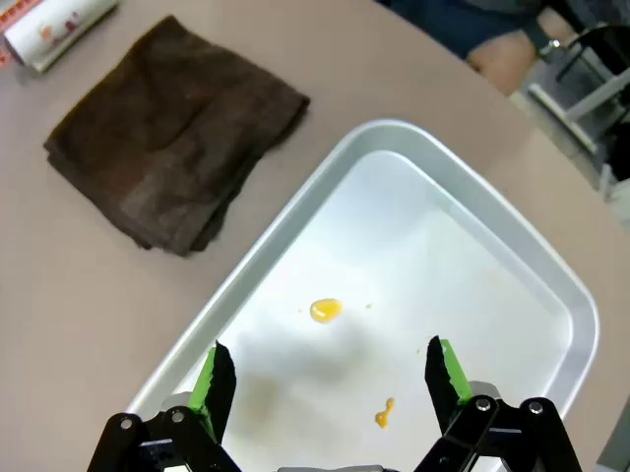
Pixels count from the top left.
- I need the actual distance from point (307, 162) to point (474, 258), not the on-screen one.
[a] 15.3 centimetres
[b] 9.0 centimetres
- [a]
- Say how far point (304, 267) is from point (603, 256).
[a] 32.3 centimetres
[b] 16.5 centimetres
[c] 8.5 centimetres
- [a]
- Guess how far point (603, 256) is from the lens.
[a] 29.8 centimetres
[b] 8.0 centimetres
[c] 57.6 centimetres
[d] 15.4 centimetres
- [a]
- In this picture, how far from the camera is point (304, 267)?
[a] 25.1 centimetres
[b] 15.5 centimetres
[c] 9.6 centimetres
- [a]
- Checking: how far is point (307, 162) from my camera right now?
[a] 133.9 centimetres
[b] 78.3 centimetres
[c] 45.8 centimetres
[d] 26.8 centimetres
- [d]
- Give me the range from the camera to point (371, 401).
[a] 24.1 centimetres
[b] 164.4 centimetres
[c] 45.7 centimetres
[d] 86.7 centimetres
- [a]
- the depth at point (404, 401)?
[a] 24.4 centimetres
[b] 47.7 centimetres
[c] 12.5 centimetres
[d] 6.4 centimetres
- [a]
